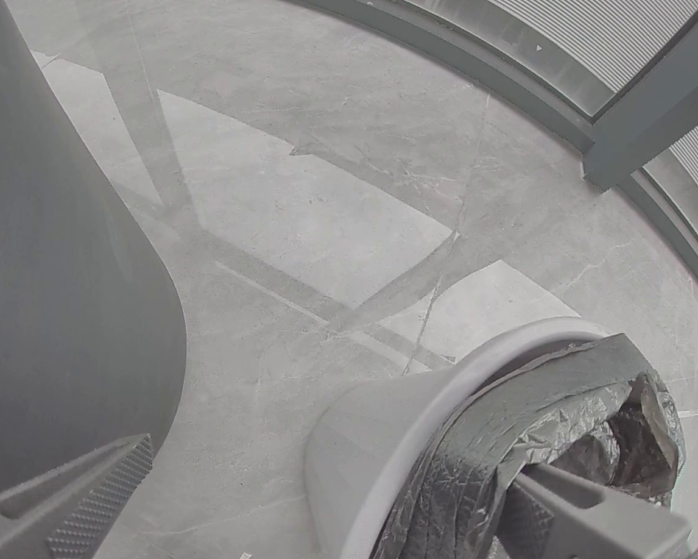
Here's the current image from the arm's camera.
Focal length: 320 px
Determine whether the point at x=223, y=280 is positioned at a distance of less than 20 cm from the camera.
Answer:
nope
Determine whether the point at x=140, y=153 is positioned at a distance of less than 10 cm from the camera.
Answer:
nope
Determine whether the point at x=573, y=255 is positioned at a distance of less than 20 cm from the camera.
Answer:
nope
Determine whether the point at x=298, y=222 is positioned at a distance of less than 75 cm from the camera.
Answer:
yep
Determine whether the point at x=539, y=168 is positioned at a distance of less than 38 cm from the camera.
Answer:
nope
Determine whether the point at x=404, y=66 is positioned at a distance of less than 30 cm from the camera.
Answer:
nope
